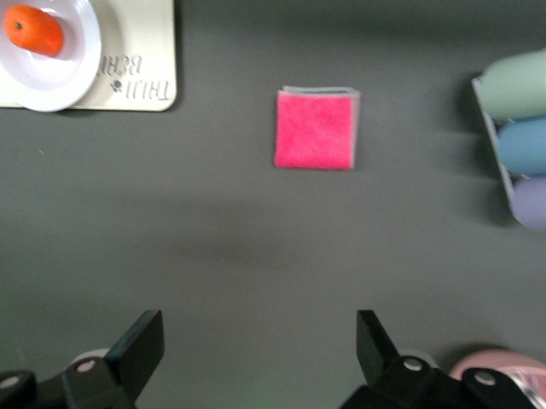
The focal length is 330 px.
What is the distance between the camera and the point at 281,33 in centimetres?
49.0

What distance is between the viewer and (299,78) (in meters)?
0.501

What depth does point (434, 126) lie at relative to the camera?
489 mm

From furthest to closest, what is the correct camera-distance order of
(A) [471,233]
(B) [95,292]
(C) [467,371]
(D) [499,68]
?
(B) [95,292]
(A) [471,233]
(D) [499,68]
(C) [467,371]

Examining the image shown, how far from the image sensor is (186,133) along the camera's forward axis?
0.545m

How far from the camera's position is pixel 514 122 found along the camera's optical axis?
1.351 ft

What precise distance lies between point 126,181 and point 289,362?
44.6 cm

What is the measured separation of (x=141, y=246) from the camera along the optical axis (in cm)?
60.6

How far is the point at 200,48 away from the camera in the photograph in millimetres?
512

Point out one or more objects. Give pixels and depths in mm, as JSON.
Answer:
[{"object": "plate", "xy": [78, 60], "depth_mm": 539}]

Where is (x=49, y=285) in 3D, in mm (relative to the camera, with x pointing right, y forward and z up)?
(-453, 654, -161)

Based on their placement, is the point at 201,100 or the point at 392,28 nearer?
the point at 392,28

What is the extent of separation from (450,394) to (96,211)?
0.634m

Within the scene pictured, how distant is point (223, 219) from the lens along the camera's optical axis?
57.0 cm

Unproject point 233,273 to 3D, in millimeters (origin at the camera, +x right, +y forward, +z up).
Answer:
(-75, 591, -122)

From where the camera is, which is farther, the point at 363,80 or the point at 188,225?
the point at 188,225

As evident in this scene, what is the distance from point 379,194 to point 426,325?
0.246 metres

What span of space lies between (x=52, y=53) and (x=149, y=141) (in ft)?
0.669
